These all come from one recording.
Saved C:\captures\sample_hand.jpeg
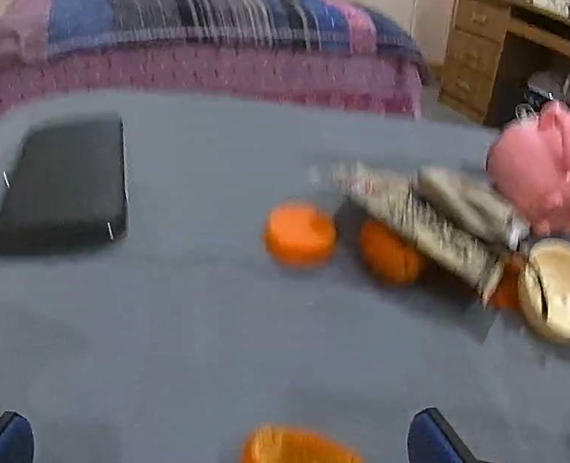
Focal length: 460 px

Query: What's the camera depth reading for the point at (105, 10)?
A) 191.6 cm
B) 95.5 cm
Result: B)
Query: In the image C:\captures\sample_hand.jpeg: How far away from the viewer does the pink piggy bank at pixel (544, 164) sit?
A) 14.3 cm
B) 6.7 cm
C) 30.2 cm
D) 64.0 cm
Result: C)
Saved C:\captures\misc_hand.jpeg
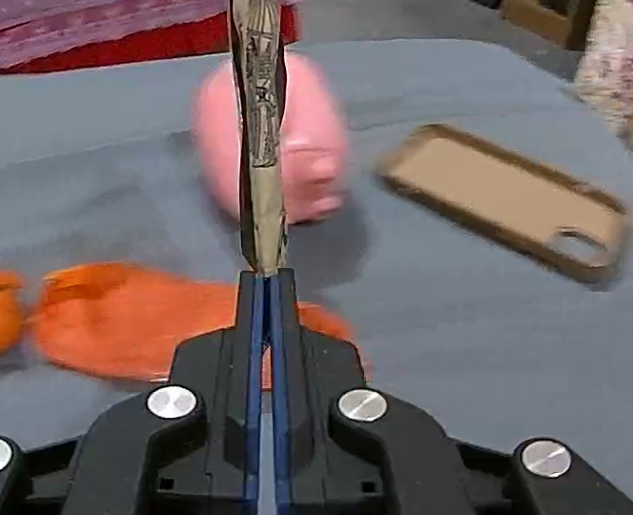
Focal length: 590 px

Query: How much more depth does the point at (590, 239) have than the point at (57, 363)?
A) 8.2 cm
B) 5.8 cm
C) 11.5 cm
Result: A)
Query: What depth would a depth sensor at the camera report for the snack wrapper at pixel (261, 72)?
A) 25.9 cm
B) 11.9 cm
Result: B)
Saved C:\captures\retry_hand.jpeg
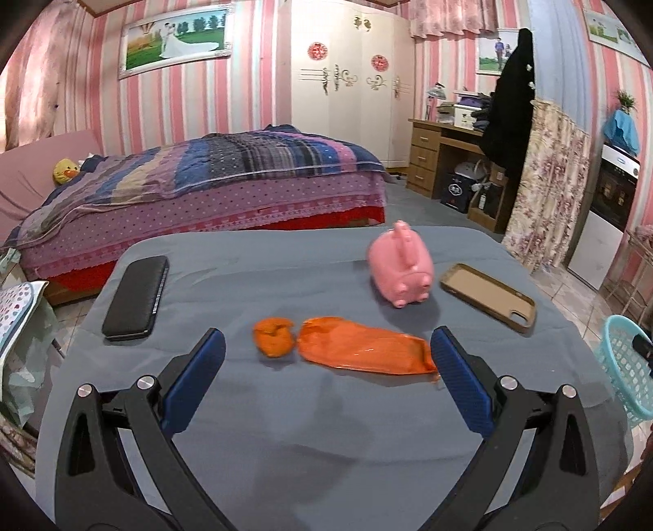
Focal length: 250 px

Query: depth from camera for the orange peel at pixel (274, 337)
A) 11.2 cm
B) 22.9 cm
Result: B)
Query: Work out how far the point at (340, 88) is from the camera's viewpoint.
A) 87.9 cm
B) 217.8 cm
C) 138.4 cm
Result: B)
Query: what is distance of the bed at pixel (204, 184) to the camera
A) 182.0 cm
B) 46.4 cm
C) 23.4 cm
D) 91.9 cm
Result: D)
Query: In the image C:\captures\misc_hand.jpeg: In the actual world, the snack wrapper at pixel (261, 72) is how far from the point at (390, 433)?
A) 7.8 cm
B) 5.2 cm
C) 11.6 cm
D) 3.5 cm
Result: A)
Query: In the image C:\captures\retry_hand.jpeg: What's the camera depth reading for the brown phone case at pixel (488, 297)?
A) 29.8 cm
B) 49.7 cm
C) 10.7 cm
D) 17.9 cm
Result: A)
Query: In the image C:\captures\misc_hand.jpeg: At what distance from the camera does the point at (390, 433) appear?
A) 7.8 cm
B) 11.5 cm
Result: A)
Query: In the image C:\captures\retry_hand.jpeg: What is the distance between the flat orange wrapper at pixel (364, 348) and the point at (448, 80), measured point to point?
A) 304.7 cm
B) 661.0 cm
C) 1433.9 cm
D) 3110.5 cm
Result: A)
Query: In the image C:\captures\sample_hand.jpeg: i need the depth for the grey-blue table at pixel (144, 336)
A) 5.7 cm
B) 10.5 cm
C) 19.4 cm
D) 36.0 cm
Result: C)
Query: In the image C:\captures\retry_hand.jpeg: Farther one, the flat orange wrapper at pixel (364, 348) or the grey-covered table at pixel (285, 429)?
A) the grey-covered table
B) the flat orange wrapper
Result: B)
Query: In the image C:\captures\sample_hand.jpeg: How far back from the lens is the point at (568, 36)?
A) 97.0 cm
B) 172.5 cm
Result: B)
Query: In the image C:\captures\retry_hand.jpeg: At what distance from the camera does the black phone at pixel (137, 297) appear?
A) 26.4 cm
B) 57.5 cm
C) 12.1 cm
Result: A)
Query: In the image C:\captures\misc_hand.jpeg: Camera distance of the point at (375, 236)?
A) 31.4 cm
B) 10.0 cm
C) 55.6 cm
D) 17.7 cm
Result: A)
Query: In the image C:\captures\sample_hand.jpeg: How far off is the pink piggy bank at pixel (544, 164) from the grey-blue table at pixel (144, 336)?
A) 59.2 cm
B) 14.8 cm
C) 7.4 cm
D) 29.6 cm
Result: D)
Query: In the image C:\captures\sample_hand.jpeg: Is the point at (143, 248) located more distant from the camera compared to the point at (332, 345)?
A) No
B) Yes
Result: B)
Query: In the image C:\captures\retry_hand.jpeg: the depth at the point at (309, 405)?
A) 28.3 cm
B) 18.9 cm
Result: B)
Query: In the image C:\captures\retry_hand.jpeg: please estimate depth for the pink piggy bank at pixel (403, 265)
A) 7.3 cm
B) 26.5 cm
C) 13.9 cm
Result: B)
